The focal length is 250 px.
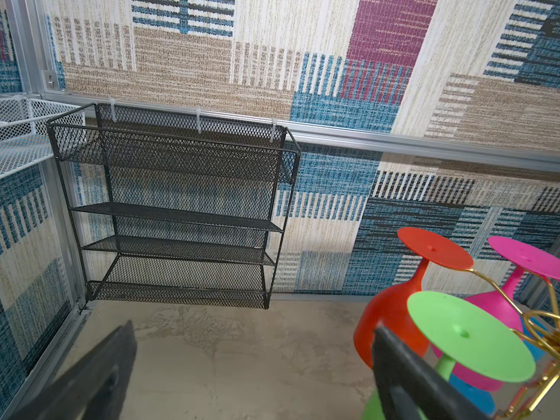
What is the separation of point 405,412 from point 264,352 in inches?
17.89

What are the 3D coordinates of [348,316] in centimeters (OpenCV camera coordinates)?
(15.5, 23.2, 61.6)

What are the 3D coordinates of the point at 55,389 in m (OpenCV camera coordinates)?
(-0.055, 0.041, 0.057)

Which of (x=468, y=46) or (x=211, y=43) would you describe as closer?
(x=211, y=43)

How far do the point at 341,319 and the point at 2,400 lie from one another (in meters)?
0.627

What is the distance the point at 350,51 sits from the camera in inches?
17.45

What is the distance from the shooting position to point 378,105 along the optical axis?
50.1 cm

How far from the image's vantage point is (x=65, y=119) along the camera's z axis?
31.2 cm

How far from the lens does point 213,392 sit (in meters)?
0.416

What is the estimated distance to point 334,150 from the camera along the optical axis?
53.1 centimetres

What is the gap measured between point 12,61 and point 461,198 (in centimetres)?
91.0

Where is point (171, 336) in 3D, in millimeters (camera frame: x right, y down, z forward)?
(-215, 232, 480)

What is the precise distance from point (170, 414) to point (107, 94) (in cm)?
49.8

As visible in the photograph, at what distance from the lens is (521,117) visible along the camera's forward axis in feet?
1.872

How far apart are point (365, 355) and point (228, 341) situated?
269mm

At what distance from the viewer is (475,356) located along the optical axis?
18.9cm

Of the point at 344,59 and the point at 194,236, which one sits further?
the point at 194,236

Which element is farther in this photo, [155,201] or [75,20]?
[155,201]

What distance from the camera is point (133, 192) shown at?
1.586 feet

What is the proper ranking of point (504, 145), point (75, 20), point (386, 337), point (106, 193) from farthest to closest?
point (504, 145) > point (106, 193) > point (75, 20) > point (386, 337)

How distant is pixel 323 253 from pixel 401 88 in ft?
1.225

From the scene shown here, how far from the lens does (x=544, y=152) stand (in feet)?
2.036

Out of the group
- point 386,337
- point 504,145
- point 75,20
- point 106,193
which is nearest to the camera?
point 386,337
